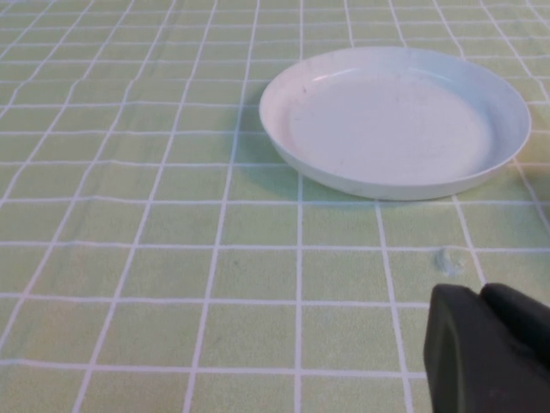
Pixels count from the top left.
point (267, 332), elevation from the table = 0 cm.
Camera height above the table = 21 cm.
